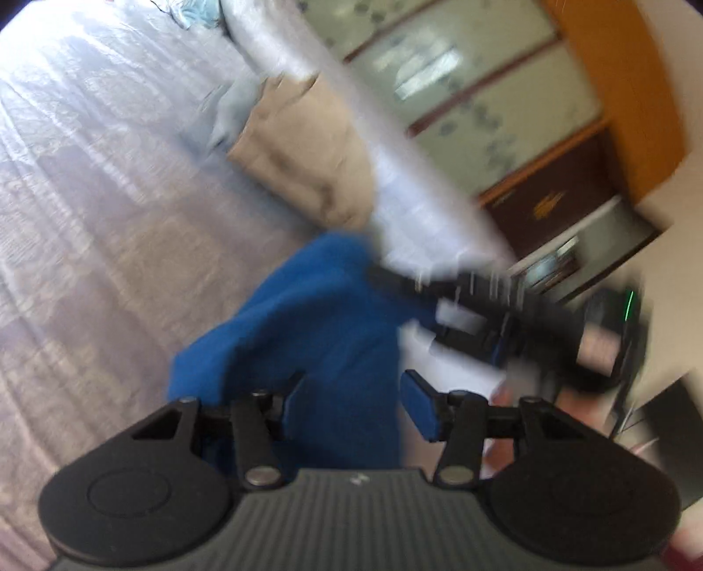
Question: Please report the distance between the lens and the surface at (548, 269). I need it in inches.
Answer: 111.6 inches

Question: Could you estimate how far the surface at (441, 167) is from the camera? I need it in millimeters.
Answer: 2014 millimeters

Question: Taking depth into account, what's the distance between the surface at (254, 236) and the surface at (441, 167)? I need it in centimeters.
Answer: 203.1 centimeters

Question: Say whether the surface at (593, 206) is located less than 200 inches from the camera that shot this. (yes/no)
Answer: yes

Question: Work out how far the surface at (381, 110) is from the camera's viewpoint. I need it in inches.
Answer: 43.5 inches

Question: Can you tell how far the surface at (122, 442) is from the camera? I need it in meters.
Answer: 0.059 meters

